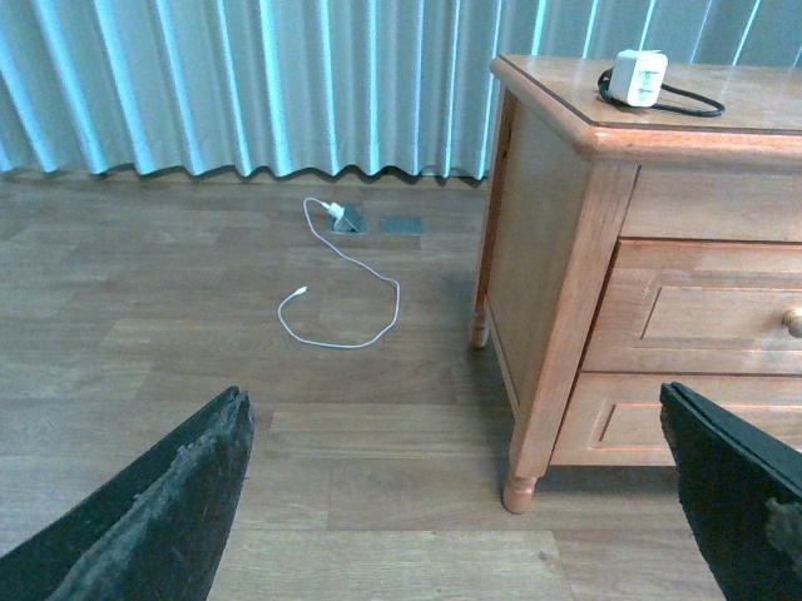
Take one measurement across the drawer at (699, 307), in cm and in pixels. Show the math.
Physical size ≈ 18.8 cm
Edge pixels: (601, 306), (793, 309)
Size in pixels = √((793 − 601)² + (309 − 306)²) = 192 px
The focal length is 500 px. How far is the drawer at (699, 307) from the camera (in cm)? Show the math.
Distance = focal length × physical size ÷ size in pixels = 500 × 18.8 ÷ 192 = 49.0 cm
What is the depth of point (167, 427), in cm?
80.4
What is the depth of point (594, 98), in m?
0.452
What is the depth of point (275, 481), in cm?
72.1
